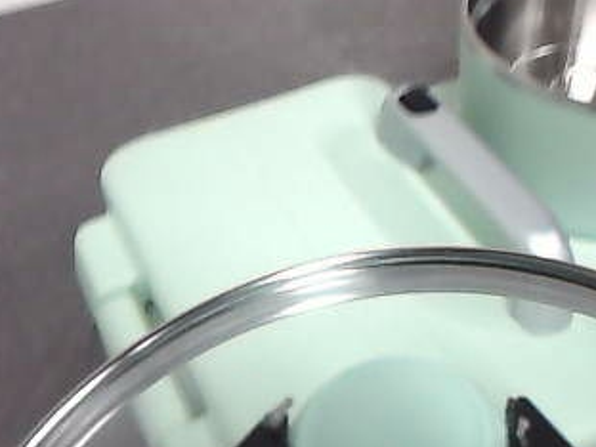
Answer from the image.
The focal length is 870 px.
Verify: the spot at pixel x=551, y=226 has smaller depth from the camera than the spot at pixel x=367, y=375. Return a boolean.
false
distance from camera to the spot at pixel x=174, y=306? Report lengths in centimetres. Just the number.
38.0
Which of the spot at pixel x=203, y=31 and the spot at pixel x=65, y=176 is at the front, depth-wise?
spot at pixel x=65, y=176
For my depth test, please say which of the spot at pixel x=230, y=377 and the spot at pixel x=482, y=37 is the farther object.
spot at pixel x=482, y=37
